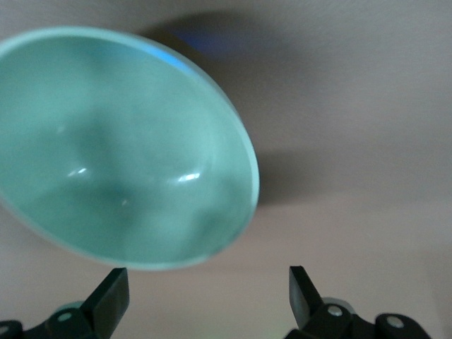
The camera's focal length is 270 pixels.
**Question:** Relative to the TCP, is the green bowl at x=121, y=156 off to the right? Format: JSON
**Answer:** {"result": false}

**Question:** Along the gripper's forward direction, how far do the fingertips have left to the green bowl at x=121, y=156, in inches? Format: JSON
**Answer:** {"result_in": 1.0}

